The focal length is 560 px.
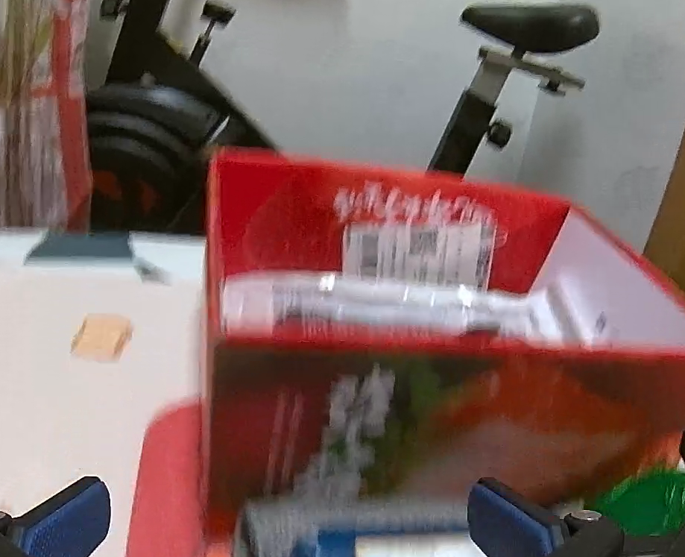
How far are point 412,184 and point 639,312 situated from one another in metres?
0.193

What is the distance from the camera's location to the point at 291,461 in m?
0.230

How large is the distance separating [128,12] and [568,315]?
78.5cm

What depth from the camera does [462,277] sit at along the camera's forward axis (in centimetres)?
46.2

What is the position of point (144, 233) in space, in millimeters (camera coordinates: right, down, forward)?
(-349, -85, 947)

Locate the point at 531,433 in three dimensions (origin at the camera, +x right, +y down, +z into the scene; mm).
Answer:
(93, 72, 251)

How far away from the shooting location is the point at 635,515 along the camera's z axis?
239mm

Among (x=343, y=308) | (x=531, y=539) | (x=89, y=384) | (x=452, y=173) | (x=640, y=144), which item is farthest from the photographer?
(x=452, y=173)

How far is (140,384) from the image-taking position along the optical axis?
340 mm

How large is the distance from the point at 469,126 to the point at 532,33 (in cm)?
20.5

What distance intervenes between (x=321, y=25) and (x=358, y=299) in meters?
0.867

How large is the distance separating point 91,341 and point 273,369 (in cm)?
22.7

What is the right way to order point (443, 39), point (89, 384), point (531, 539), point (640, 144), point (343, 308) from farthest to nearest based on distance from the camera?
point (443, 39), point (640, 144), point (343, 308), point (89, 384), point (531, 539)

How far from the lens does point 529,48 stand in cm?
84.3

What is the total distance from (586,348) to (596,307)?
191 millimetres

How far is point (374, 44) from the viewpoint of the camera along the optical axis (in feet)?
3.657

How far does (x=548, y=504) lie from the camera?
28.8cm

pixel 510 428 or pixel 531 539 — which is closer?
pixel 531 539

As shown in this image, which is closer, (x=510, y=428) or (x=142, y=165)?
(x=510, y=428)

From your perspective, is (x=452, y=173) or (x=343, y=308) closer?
(x=343, y=308)

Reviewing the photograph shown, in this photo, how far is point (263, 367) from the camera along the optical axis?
0.664 ft

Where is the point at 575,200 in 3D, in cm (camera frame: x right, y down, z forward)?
(46.1, -16.1, 102.8)

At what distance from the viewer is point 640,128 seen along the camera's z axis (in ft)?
2.690
